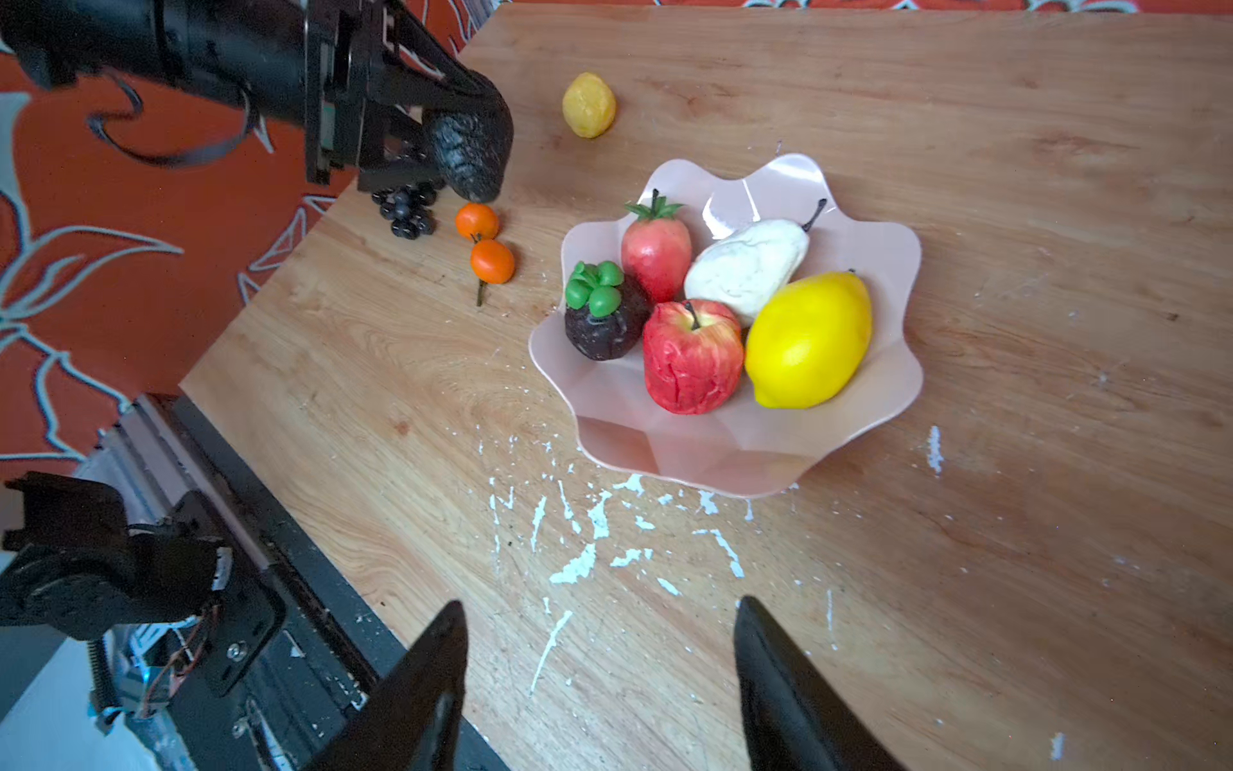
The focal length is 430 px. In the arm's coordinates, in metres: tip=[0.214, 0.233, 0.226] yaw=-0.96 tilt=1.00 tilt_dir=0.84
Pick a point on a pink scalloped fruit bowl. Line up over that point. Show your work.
Pink scalloped fruit bowl: at (738, 451)
Where the gripper would land: (710, 618)
Error right in the image ≈ 0.032 m
Error up in the image ≈ 0.089 m
Image right, in the arm's axes = (cos(yaw), sin(yaw)) = (cos(-0.96), sin(-0.96)) = (0.574, -0.819)
Image up, in the arm's axes = (-sin(yaw), cos(yaw)) = (0.819, 0.574)
Move = error right × image right + error up × image up = 0.032 × (0.574, -0.819) + 0.089 × (0.819, 0.574) = (0.091, 0.025) m
Target = tip + move = (0.214, 0.233) + (0.091, 0.025) = (0.305, 0.258) m
Distance to move = √(0.091² + 0.025²) = 0.094 m
Lined up before the move (within 0.02 m)? 0.094 ≥ 0.02, so no
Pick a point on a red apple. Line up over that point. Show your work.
Red apple: at (691, 333)
Where the gripper would land: (710, 618)
Error right in the image ≈ 0.015 m (as if seen from straight overhead; perspective puts the point's pixel left of the landing spot)
Error up in the image ≈ 0.151 m
Image right, in the arm's axes = (cos(yaw), sin(yaw)) = (cos(-0.96), sin(-0.96)) = (0.574, -0.819)
Image up, in the arm's axes = (-sin(yaw), cos(yaw)) = (0.819, 0.574)
Move = error right × image right + error up × image up = 0.015 × (0.574, -0.819) + 0.151 × (0.819, 0.574) = (0.132, 0.074) m
Target = tip + move = (0.214, 0.233) + (0.132, 0.074) = (0.346, 0.307) m
Distance to move = √(0.132² + 0.074²) = 0.151 m
Lined up before the move (within 0.02 m)? 0.151 ≥ 0.02, so no
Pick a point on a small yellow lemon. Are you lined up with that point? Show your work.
Small yellow lemon: at (811, 333)
Where the gripper would land: (710, 618)
Error right in the image ≈ 0.082 m
Error up in the image ≈ 0.134 m
Image right, in the arm's axes = (cos(yaw), sin(yaw)) = (cos(-0.96), sin(-0.96)) = (0.574, -0.819)
Image up, in the arm's axes = (-sin(yaw), cos(yaw)) = (0.819, 0.574)
Move = error right × image right + error up × image up = 0.082 × (0.574, -0.819) + 0.134 × (0.819, 0.574) = (0.157, 0.010) m
Target = tip + move = (0.214, 0.233) + (0.157, 0.010) = (0.371, 0.243) m
Distance to move = √(0.157² + 0.010²) = 0.157 m
Lined up (within 0.02 m)? 0.157 ≥ 0.02, so no
